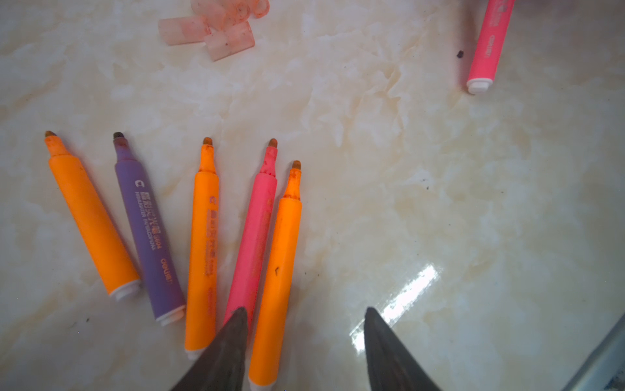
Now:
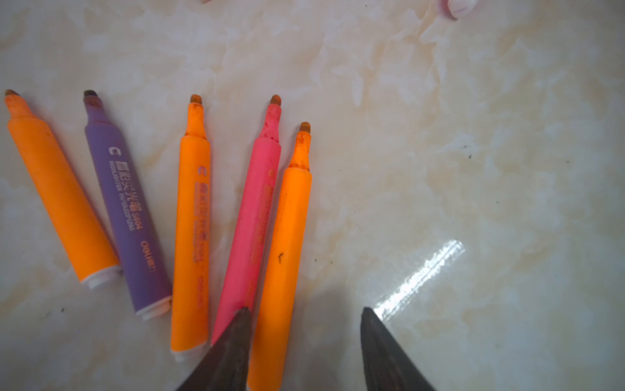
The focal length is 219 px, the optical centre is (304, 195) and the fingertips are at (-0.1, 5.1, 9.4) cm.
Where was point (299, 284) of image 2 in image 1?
[292, 293]
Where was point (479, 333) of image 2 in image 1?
[438, 331]
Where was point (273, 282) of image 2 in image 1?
[271, 292]
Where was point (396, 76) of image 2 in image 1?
[369, 123]
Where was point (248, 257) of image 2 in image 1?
[250, 271]
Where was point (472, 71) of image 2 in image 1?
[428, 120]
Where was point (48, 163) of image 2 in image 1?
[83, 193]
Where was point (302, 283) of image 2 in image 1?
[294, 292]
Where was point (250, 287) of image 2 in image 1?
[252, 296]
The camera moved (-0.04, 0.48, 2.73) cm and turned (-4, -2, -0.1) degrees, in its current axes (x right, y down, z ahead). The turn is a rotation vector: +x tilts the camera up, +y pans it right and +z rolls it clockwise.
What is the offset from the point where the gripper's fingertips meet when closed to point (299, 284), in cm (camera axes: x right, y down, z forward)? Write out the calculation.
Match in image 1: (292, 293)
Lens distortion: small
Corrected for the turn = (292, 293) rotated by (4, 2, 0.1) degrees = (300, 275)
Disparity in y = 275 − 284 = -9 px, too small to triangulate
Depth ≈ 11.2 cm
Right of the camera ≈ -0.2 cm
Down from the camera ≈ 4.3 cm
Offset = (right, down, depth) − fingertips = (-0.2, 4.3, 11.2) − (-0.1, 5.1, 9.4) = (-0.1, -0.8, 1.8) cm
Would the fingertips close on that exact spot? no
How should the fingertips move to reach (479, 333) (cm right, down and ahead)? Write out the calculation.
Match in image 1: (438, 331)
Lens distortion: small
Corrected for the turn = (438, 331) rotated by (4, 2, 0.1) degrees = (443, 314)
Disparity in x = 443 − 479 = -36 px
Pixels from centre = 443 − 304 = 139 px
Depth = (focal length × move right − pixels from centre × move ahead) ÷ disparity = (219 × (-0.04) − 139 × 2.73) ÷ (-36) = (-8.76 − 379.47) ÷ (-36) = -388.23 ÷ (-36) = 10.8 cm
Right of the camera ≈ 8.7 cm
Down from the camera ≈ 6.4 cm
Offset = (right, down, depth) − fingertips = (8.7, 6.4, 10.8) − (-0.1, 5.1, 9.4) = (8.8, 1.3, 1.4) cm
Would the fingertips close on that exact spot? no
